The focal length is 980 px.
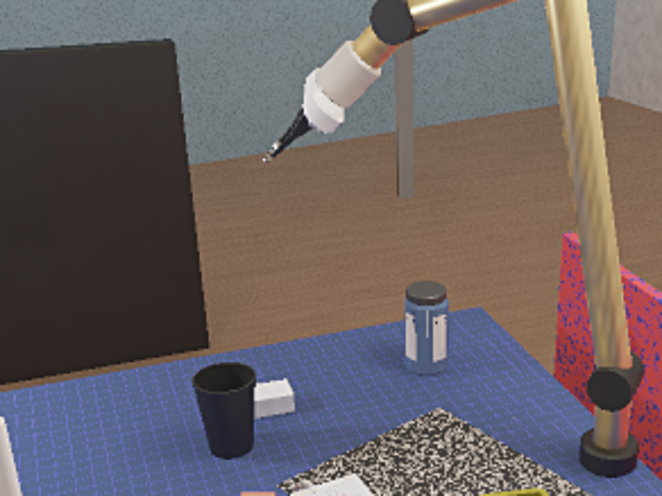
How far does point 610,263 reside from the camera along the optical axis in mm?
1137

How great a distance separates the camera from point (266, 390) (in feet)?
4.636

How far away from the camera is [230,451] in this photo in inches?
51.28

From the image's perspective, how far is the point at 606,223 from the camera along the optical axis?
112.4cm

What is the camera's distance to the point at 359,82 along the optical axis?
1.267 m

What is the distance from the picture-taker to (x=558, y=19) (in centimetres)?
106.4

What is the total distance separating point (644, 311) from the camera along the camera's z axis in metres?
1.485

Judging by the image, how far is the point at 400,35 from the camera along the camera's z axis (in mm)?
1223

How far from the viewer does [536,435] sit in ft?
4.321
